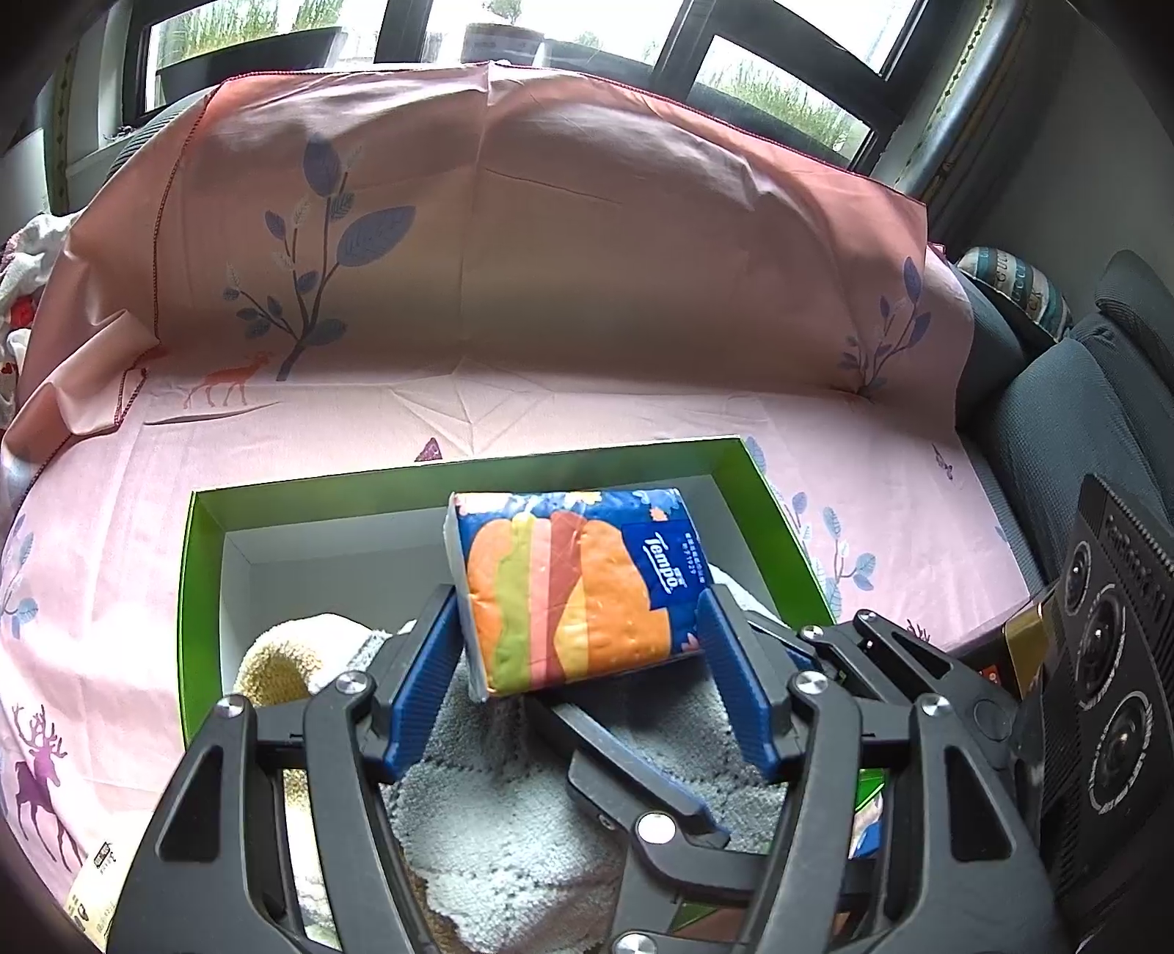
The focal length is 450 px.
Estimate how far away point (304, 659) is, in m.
0.104
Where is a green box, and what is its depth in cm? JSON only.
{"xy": [315, 544], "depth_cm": 18.6}
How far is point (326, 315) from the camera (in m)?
0.298
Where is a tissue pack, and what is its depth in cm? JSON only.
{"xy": [585, 584], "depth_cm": 10.8}
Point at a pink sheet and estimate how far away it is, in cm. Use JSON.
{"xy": [515, 260], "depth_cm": 30.9}
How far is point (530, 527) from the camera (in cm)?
11.0
